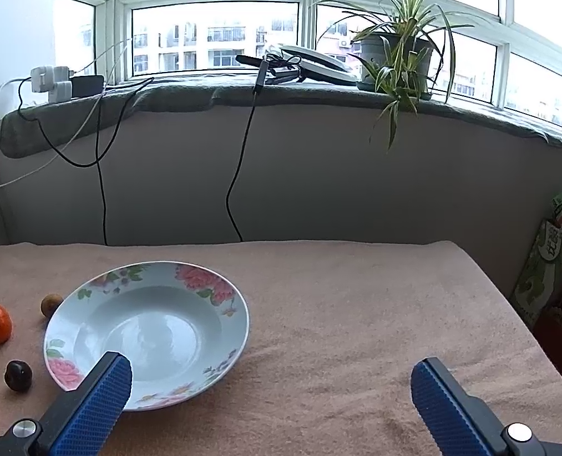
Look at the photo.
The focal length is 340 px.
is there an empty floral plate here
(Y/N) Y
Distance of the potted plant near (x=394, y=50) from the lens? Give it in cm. Close to 44 cm.
